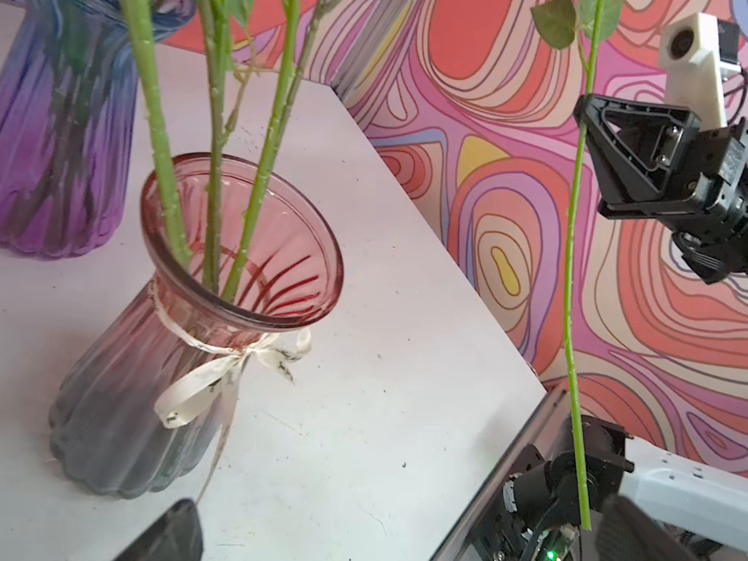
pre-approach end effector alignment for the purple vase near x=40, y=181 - 25.0 cm to the left and 0.3 cm up.
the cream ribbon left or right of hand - Left.
